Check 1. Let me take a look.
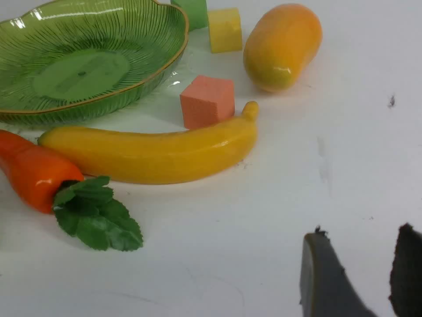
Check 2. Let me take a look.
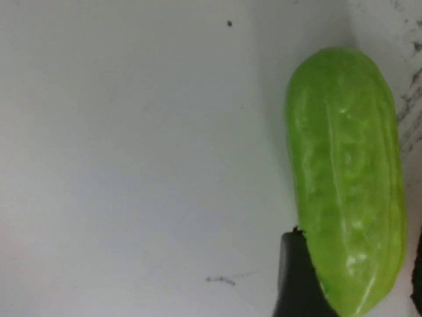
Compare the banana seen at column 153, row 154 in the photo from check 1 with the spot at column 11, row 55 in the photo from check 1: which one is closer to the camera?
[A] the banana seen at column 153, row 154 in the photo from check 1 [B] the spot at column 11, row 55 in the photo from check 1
A
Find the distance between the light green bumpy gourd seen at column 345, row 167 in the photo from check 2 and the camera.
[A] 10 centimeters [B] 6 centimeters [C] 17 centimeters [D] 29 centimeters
C
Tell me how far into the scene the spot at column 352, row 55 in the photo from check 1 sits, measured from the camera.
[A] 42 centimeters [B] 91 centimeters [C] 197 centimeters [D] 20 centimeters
A
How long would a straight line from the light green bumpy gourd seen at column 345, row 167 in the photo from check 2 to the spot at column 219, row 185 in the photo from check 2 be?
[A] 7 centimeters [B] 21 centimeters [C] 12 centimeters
A
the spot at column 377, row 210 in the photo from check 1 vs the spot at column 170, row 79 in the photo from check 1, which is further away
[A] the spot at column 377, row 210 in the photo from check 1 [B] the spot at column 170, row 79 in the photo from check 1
B
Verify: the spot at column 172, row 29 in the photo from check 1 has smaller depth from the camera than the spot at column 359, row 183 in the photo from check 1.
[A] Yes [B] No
B
